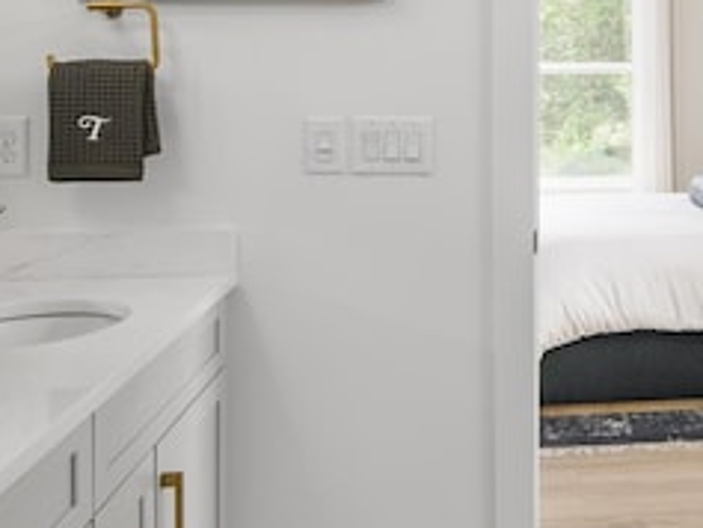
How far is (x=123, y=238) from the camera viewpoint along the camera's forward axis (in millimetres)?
2480

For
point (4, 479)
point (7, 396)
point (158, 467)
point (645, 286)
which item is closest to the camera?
point (4, 479)

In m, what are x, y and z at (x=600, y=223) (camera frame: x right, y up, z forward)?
(0.97, 0.15, 4.36)

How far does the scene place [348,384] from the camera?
2.50 metres

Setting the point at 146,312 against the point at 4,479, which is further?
the point at 146,312

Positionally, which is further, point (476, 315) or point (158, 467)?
point (476, 315)

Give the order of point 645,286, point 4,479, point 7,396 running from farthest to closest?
1. point 645,286
2. point 7,396
3. point 4,479

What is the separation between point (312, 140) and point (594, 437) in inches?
72.2

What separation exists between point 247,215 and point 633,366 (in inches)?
78.3

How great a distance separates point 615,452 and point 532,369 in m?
1.38

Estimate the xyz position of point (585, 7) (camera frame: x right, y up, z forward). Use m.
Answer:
(1.42, 1.57, 6.75)

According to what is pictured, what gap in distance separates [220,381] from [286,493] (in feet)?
0.94

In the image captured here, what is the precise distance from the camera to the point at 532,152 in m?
2.39

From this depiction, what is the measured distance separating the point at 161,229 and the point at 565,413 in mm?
2020

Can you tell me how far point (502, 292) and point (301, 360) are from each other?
0.45m

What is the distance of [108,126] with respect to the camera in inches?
91.8

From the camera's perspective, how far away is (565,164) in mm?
6840

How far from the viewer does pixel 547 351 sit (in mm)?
4000

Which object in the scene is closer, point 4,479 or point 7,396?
point 4,479

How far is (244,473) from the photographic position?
2.53m

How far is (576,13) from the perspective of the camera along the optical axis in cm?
675

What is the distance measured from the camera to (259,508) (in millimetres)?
2535

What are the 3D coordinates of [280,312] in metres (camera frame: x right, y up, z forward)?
(-0.14, -0.10, 2.50)
